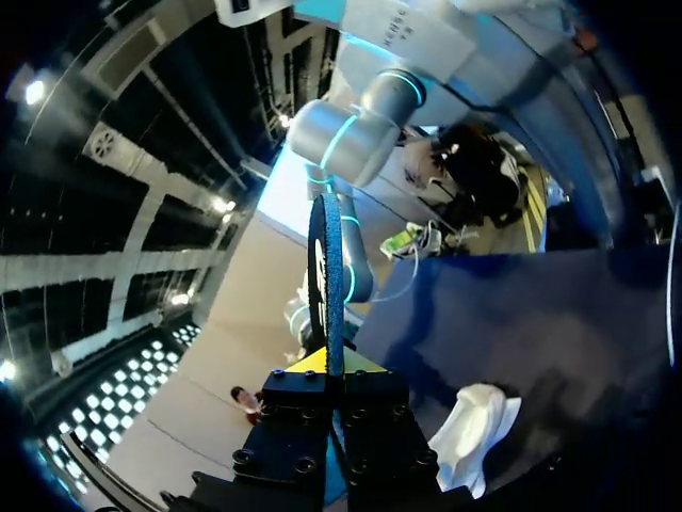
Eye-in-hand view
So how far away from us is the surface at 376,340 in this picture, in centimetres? 85.3 centimetres
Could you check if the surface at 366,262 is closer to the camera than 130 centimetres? yep
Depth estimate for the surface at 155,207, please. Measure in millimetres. 3764 millimetres
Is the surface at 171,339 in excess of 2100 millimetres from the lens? yep
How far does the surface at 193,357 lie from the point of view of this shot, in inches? 80.0 inches
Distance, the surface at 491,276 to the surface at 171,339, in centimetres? 769.7 centimetres
